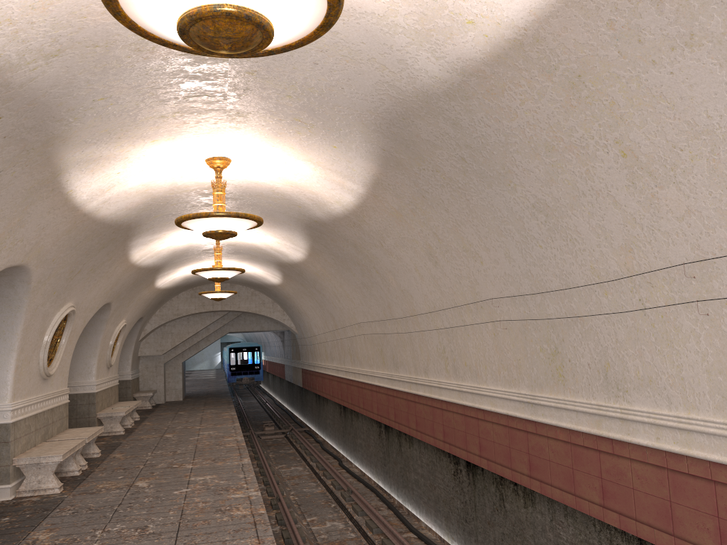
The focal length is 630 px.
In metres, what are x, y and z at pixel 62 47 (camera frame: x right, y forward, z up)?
(-1.96, 4.10, 1.46)

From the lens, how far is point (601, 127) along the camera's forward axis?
3782 millimetres

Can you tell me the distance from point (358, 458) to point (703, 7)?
12.6 m

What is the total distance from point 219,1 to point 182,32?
0.82 ft

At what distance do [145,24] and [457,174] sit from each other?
10.9 feet

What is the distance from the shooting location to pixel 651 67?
320cm

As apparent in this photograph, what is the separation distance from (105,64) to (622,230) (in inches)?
149

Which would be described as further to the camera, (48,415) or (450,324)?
(48,415)

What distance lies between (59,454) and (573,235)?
725cm

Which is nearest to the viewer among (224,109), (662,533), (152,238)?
(662,533)

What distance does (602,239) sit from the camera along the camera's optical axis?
442 cm

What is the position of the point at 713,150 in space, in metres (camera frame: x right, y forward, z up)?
(1.80, 3.24, 0.63)

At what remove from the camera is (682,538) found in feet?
13.5

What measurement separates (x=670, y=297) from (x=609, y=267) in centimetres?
55

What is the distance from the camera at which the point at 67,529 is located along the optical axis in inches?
259

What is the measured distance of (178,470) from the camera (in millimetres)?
9567

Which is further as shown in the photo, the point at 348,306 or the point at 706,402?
the point at 348,306

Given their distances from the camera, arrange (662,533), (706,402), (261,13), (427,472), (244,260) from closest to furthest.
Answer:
(261,13)
(706,402)
(662,533)
(427,472)
(244,260)

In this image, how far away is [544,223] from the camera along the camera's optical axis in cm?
494

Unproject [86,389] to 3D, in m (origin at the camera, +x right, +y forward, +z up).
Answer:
(-6.16, 13.98, -2.61)

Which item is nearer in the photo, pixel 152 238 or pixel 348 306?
pixel 152 238

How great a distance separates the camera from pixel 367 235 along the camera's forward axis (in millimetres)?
8680

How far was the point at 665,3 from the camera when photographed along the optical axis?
9.44 ft
